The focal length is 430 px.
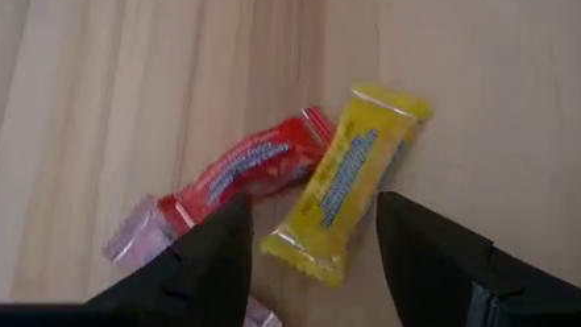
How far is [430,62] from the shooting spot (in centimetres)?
13.7

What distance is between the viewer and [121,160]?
0.159 metres

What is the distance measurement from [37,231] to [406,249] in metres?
0.143

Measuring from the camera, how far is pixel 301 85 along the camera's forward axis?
14.7 centimetres

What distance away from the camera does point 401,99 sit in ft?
0.441

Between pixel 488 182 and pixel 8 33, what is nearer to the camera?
pixel 488 182

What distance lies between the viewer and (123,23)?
0.575 feet

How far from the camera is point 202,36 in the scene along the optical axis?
163 millimetres

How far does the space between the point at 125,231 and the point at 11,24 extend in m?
0.128

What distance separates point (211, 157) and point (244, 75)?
0.105 ft

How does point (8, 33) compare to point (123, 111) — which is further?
point (8, 33)

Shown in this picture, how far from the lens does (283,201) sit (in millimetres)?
137

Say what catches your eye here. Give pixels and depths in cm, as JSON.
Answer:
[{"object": "red candy", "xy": [247, 166], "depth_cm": 13.3}, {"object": "yellow candy", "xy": [344, 182], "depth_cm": 12.8}]

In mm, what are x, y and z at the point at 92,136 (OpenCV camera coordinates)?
(-79, -11, 166)

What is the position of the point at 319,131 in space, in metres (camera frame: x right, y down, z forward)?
(0.009, -0.010, 0.135)

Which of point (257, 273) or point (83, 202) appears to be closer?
point (257, 273)

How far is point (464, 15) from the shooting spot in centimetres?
13.7

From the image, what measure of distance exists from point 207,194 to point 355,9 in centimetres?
8.1
